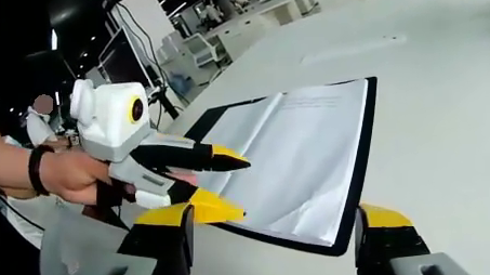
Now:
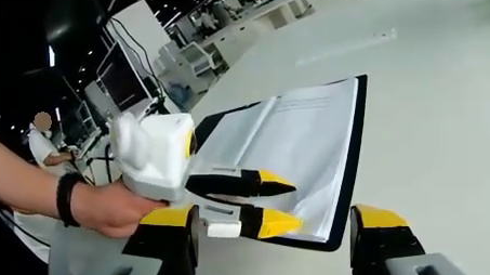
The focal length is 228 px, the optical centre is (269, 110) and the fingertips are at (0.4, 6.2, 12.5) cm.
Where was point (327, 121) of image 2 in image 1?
[335, 121]
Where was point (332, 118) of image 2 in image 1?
[341, 118]
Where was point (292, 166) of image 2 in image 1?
[299, 164]
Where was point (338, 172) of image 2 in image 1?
[346, 174]
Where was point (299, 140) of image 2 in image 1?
[306, 138]
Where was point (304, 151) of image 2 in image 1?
[312, 149]
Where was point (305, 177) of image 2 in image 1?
[312, 177]
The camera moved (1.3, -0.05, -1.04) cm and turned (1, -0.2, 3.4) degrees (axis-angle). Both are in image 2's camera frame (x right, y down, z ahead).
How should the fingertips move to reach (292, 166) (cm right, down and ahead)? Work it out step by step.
Same point in image 1: (299, 164)
Lens distortion: too large to triangulate
Estimated depth ~ 30.4 cm
Right of the camera = (x - centre x) * depth / focal length = (292 - 269) * 30.4 / 228 = 3.1 cm
Down from the camera = (y - centre y) * depth / focal length = (166 - 110) * 30.4 / 228 = 7.5 cm
From the fingertips = (right, down, depth) - fingertips = (3.1, 7.5, 30.4) - (0.4, 6.2, 12.5) = (2.7, 1.3, 17.9) cm
If I closed now, would that point be between the fingertips? no
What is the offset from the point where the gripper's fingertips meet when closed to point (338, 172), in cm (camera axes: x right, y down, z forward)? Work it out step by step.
Same point in image 1: (346, 174)
Lens distortion: too large to triangulate
Estimated depth ~ 25.2 cm
Right of the camera ~ 8.0 cm
Down from the camera ~ 7.3 cm
From the fingertips = (right, down, depth) - fingertips = (8.0, 7.3, 25.2) - (0.4, 6.2, 12.5) = (7.6, 1.1, 12.7) cm
If I closed now, would that point be between the fingertips? no
